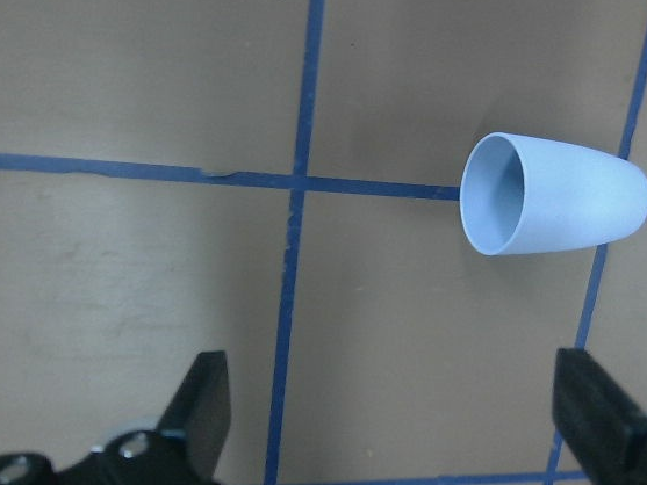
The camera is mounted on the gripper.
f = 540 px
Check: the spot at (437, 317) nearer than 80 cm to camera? yes
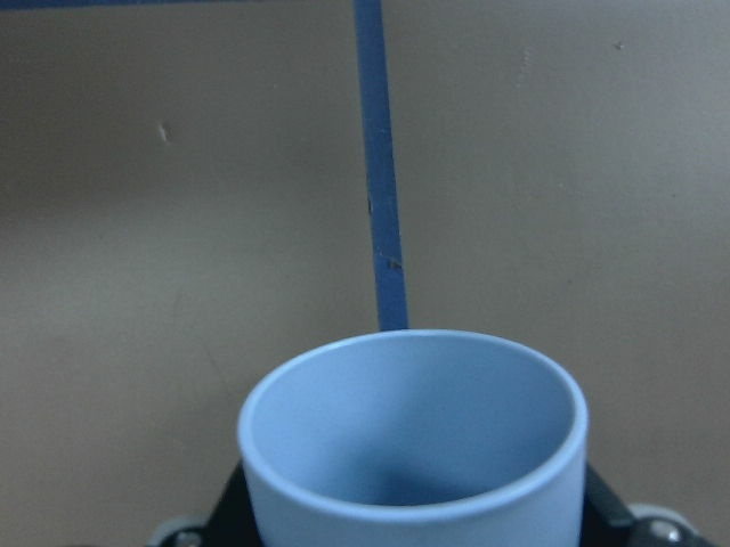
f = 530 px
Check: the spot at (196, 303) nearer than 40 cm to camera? yes
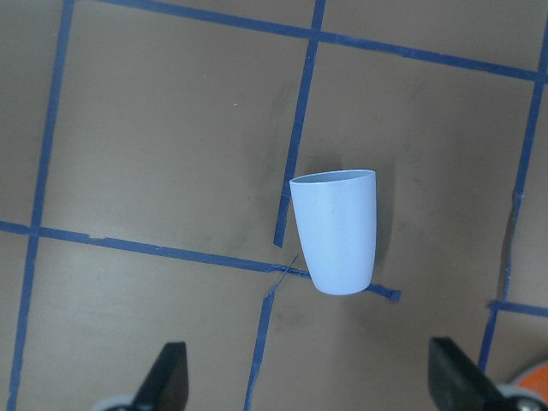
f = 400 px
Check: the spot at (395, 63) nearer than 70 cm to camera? yes
